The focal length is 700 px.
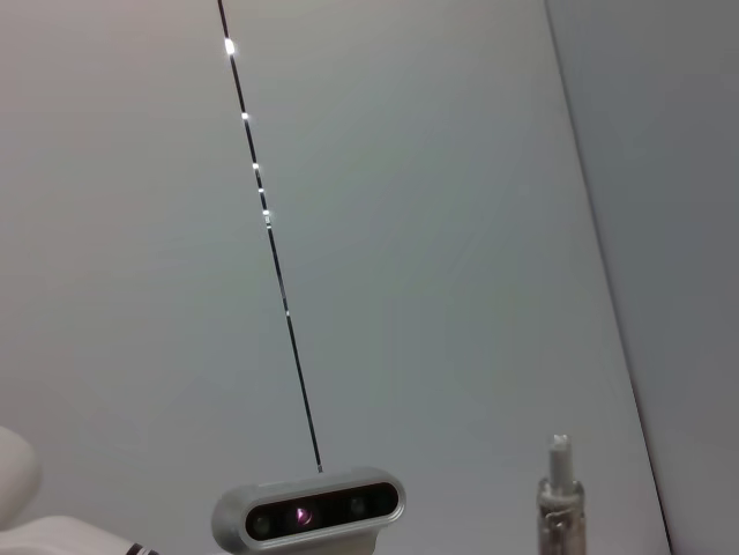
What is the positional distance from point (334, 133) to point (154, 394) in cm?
36.7

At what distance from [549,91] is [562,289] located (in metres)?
0.254

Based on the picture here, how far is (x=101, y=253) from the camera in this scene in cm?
78.1

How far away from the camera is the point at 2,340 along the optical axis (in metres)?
0.756

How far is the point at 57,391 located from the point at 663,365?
680 millimetres

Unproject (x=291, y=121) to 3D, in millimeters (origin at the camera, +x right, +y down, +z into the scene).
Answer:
(-102, -186, 832)

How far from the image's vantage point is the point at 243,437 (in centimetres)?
79.8

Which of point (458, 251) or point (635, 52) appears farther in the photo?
point (458, 251)

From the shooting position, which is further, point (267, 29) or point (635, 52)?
point (267, 29)

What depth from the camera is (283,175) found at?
32.54 inches

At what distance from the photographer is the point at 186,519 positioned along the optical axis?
2.559 feet

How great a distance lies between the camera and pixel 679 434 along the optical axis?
81.5cm

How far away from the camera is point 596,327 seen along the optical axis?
2.921 ft

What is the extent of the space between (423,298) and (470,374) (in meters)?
0.109

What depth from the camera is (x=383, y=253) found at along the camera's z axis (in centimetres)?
84.4

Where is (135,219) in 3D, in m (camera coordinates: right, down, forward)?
(-0.271, -0.067, 0.790)

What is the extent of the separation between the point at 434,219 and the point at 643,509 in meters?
0.448

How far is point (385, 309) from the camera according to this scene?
840mm

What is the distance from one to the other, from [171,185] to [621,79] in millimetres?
519

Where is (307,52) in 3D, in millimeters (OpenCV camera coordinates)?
(-83, -271, 842)
